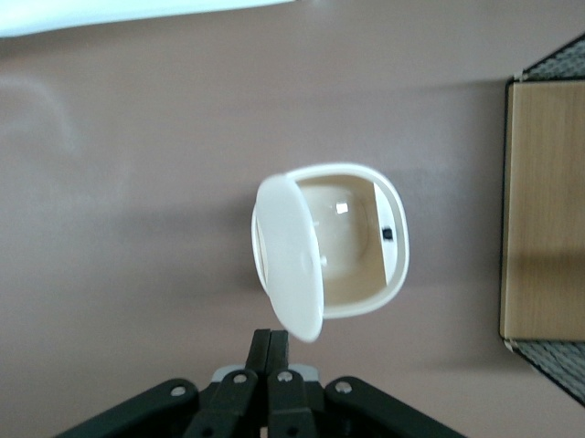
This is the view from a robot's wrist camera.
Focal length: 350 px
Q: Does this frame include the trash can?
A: yes
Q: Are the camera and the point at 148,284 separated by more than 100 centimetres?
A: no
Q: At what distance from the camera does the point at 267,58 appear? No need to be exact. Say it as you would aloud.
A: forty-three centimetres
